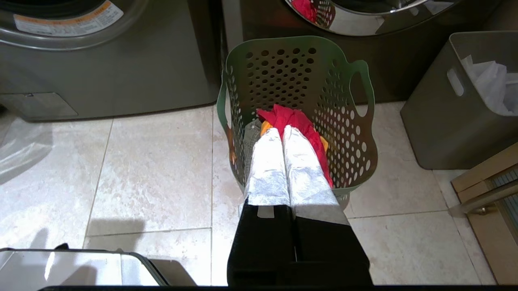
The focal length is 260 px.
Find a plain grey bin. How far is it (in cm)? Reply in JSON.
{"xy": [457, 131], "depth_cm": 62.3}
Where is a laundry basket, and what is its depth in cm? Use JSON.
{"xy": [292, 72], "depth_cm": 71.1}
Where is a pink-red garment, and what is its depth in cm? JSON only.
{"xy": [283, 116], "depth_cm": 68.7}
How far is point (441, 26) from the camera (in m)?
0.645
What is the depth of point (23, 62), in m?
0.648
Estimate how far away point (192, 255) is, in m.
0.667
